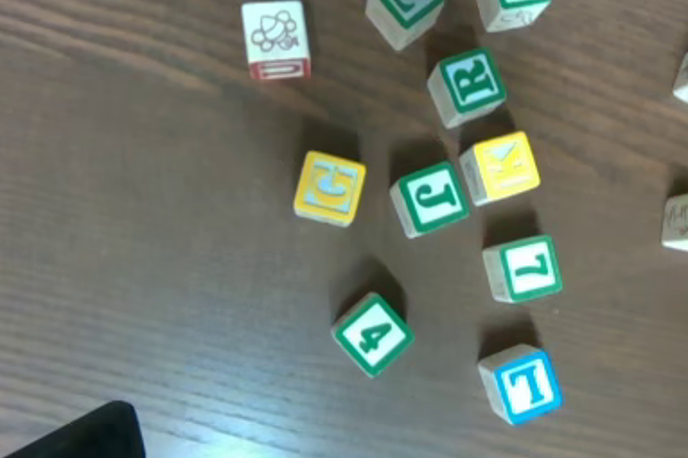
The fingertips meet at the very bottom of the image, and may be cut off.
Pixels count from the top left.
my fingertips and the yellow block located at (333, 176), less than 20 inches apart? Write 1 for yes and 0 for no. 1
